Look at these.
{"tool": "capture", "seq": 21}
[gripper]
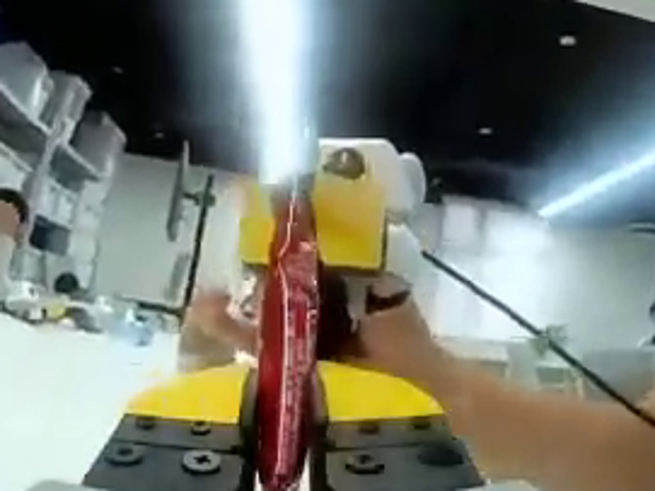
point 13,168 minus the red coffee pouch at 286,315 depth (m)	2.65
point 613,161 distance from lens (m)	4.04
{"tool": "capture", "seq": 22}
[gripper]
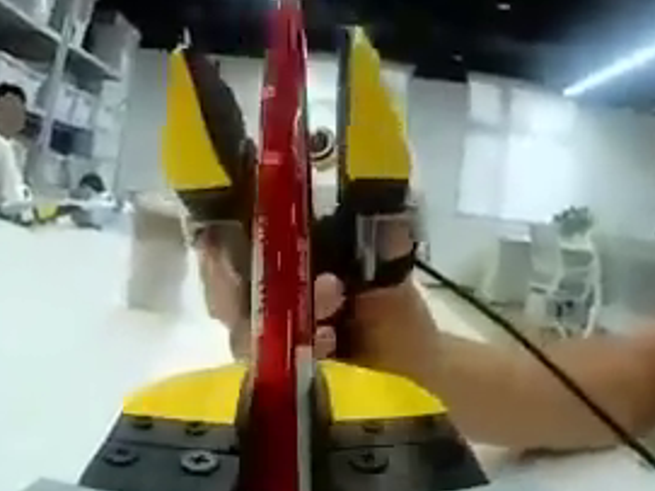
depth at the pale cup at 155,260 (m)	0.60
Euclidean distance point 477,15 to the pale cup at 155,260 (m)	3.92
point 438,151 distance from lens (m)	4.77
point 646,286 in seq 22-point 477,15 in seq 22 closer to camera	point 646,286 in seq 22
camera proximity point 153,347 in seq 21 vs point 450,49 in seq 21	point 153,347 in seq 21
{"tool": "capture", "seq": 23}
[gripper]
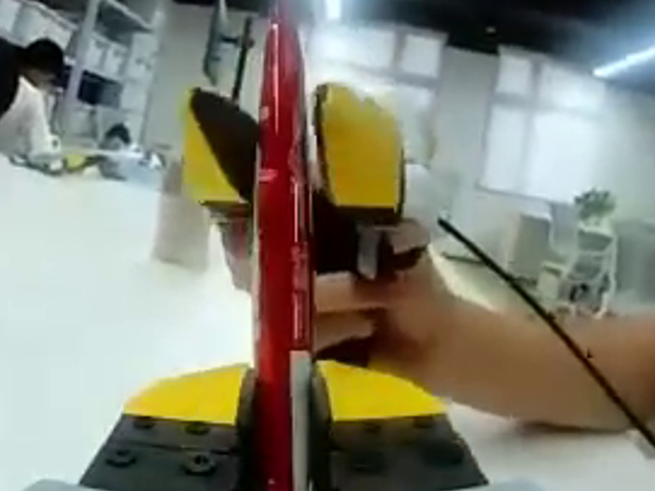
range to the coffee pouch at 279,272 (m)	0.11
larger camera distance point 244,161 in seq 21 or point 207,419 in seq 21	point 244,161 in seq 21
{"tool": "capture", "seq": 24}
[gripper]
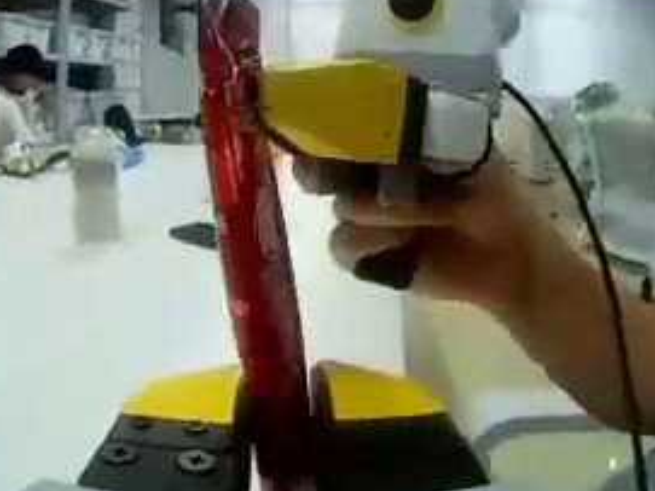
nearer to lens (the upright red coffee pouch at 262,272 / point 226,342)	upright red coffee pouch at 262,272
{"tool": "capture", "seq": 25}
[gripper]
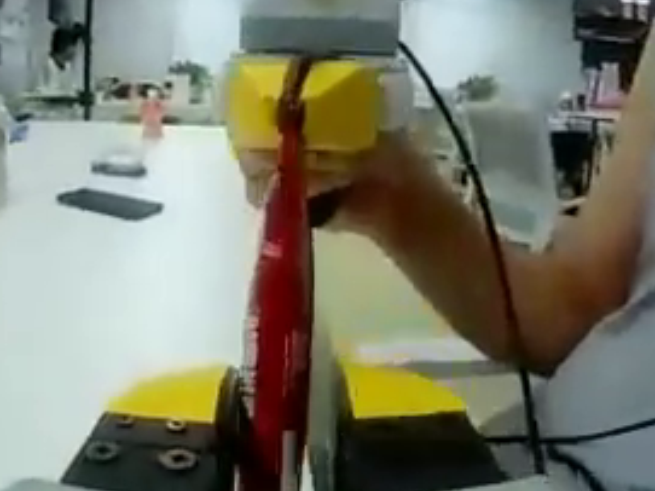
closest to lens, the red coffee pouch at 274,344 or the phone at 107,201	red coffee pouch
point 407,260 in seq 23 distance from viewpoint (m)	0.21
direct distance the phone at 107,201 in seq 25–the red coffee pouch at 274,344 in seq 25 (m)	0.70
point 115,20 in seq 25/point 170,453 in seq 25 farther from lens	point 115,20 in seq 25
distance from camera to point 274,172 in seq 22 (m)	0.12
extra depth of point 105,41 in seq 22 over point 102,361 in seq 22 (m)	3.62
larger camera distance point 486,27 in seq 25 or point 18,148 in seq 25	point 486,27 in seq 25
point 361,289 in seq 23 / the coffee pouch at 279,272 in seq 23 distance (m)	0.11
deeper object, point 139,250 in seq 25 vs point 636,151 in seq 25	point 139,250 in seq 25
